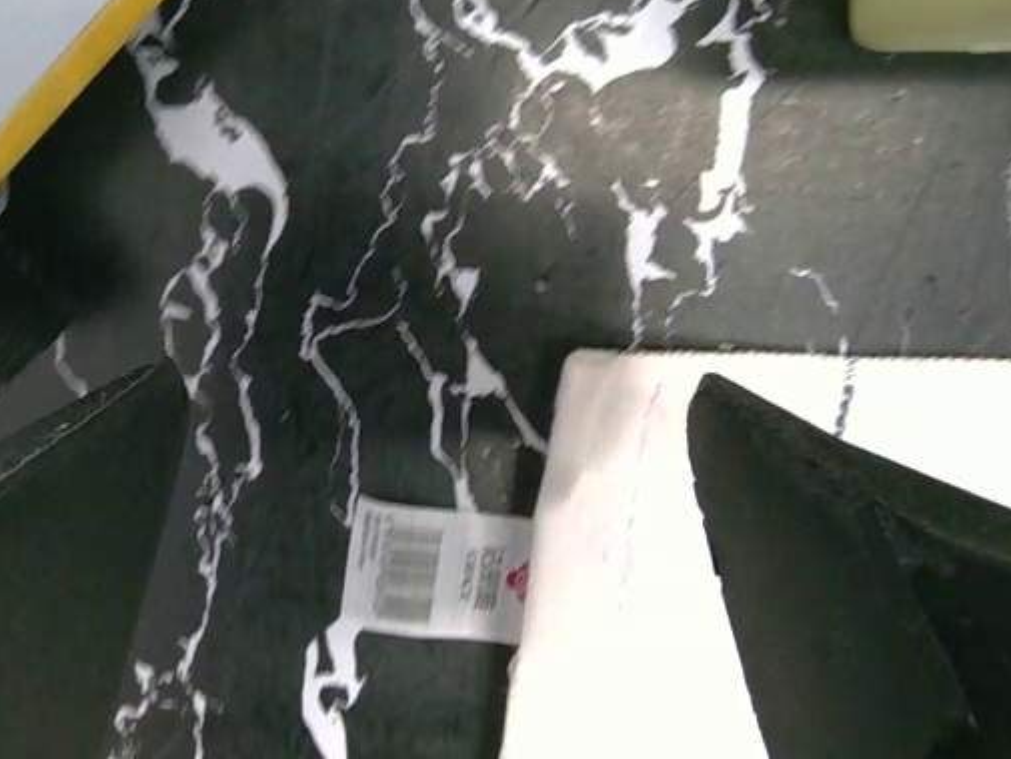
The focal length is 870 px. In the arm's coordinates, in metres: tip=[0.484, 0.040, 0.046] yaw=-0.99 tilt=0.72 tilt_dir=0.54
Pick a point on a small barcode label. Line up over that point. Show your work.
Small barcode label: at (403, 603)
Spot straight below the gripper: (430, 356)
Gap right in the picture ≈ -0.005 m
Gap up in the picture ≈ -0.055 m
Picture right, in the arm's axes = (cos(yaw), sin(yaw)) = (cos(-0.99), sin(-0.99)) = (0.549, -0.836)
Picture up, in the arm's axes = (-sin(yaw), cos(yaw)) = (0.836, 0.549)
Move = gap right × picture right + gap up × picture up = -0.005 × (0.549, -0.836) + (-0.055) × (0.836, 0.549) = (-0.049, -0.026) m
New position = tip + move = (0.484, 0.040) + (-0.049, -0.026) = (0.435, 0.014) m
Length of the move = √((-0.049)² + (-0.026)²) = 0.055 m
Lined up before the move (within 0.02 m)? 0.055 ≥ 0.02, so no
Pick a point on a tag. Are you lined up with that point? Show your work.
Tag: at (437, 559)
Spot straight below the gripper: (430, 356)
Gap right in the picture ≈ 0.001 m
Gap up in the picture ≈ -0.045 m
Picture right, in the arm's axes = (cos(yaw), sin(yaw)) = (cos(-0.99), sin(-0.99)) = (0.549, -0.836)
Picture up, in the arm's axes = (-sin(yaw), cos(yaw)) = (0.836, 0.549)
Move = gap right × picture right + gap up × picture up = 0.001 × (0.549, -0.836) + (-0.045) × (0.836, 0.549) = (-0.037, -0.026) m
New position = tip + move = (0.484, 0.040) + (-0.037, -0.026) = (0.447, 0.014) m
Length of the move = √((-0.037)² + (-0.026)²) = 0.045 m
Lined up (within 0.02 m)? 0.045 ≥ 0.02, so no
